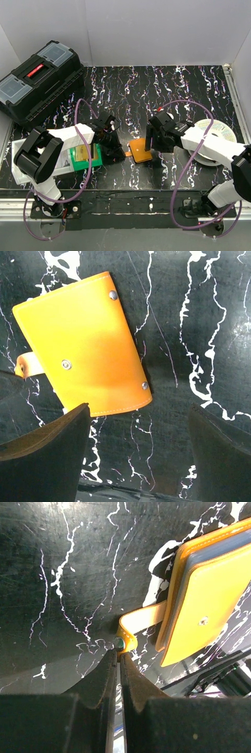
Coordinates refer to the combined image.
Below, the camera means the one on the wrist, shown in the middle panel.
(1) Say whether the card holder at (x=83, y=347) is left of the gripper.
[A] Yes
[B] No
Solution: [A]
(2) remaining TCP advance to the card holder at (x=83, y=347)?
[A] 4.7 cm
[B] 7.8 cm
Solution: [A]
